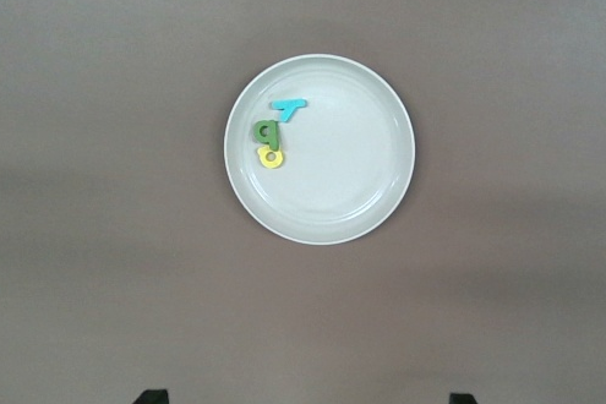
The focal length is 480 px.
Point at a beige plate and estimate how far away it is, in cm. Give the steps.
Pixel: (354, 169)
Endpoints: (224, 149), (415, 149)
Size in the image = 415 − 224 = 191 px
Actual size ≈ 19.9 cm
Distance from the camera = focal length × actual size / size in the image = 480 × 19.9 / 191 = 50.0 cm
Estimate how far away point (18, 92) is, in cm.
49.6
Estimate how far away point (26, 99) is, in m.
0.50
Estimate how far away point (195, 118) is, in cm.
50.4
